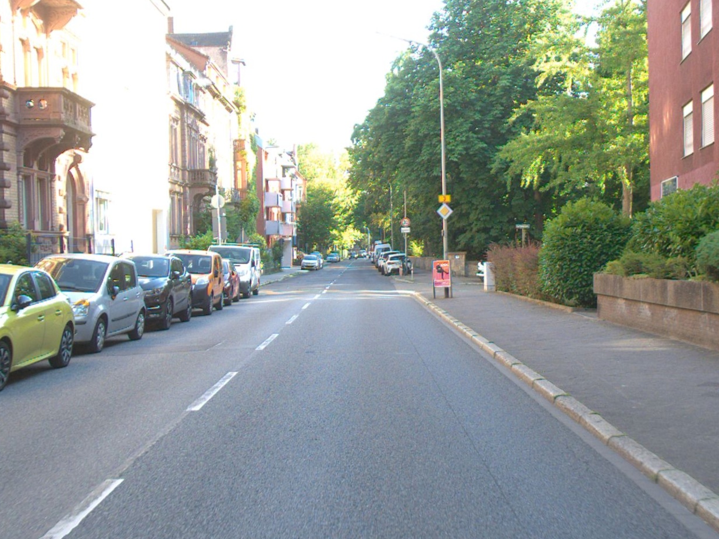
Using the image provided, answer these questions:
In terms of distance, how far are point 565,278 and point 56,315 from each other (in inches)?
518

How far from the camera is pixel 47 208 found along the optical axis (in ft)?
97.0

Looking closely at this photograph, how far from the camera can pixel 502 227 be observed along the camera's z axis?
57442 millimetres

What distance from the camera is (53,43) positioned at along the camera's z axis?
30.1 m

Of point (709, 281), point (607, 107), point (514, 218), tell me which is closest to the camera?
point (709, 281)

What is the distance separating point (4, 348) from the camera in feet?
37.6

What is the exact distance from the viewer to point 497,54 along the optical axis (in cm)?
5529

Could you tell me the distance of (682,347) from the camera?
44.8ft

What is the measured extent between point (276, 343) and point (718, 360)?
729 centimetres

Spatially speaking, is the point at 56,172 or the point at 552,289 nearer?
the point at 552,289

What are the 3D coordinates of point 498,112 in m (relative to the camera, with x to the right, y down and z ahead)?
(7.90, -8.52, 53.18)

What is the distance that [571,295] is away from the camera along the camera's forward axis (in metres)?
23.0

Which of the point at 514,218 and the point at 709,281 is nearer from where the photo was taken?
the point at 709,281

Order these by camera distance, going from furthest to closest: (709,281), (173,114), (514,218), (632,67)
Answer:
1. (514,218)
2. (173,114)
3. (632,67)
4. (709,281)

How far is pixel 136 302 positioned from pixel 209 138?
4605cm

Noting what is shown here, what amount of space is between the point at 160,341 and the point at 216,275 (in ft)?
29.3

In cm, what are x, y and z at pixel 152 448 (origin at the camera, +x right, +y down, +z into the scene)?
(-162, 134, 745)

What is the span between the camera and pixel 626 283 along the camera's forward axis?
17.8m

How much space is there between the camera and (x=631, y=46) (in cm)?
4058

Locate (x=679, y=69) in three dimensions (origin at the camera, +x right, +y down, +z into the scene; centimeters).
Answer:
(990, -591, 2875)

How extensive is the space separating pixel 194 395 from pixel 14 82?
19.2m

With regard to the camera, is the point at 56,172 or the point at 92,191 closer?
the point at 56,172

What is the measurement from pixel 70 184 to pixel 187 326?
14.5 metres
